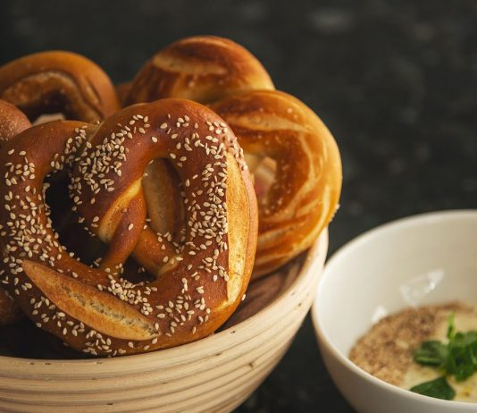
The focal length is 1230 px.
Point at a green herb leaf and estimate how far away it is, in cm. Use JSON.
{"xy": [435, 389], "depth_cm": 61.7}
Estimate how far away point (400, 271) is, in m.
0.73
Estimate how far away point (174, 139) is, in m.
0.58
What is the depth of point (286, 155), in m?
0.65
